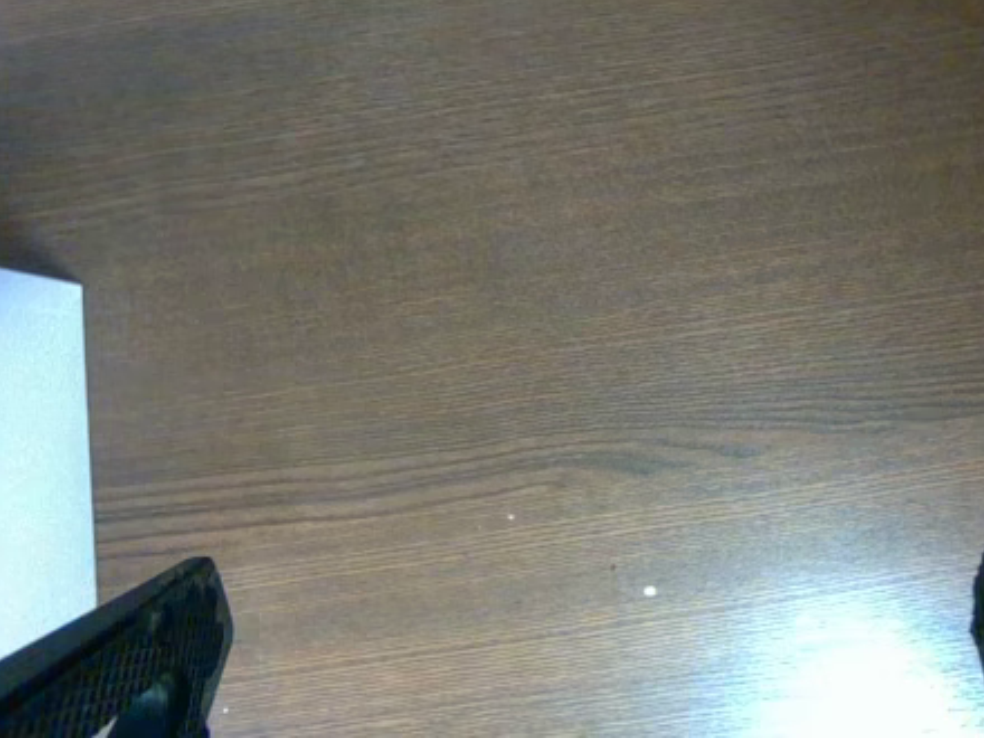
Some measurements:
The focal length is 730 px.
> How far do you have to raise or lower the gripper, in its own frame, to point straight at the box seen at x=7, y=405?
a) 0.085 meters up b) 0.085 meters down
b) 0.085 meters down
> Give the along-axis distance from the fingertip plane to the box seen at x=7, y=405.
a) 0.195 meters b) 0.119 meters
a) 0.195 meters
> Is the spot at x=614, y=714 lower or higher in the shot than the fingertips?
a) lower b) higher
a) lower
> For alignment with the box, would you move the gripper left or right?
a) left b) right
a) left
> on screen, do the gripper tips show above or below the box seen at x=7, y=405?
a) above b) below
b) below
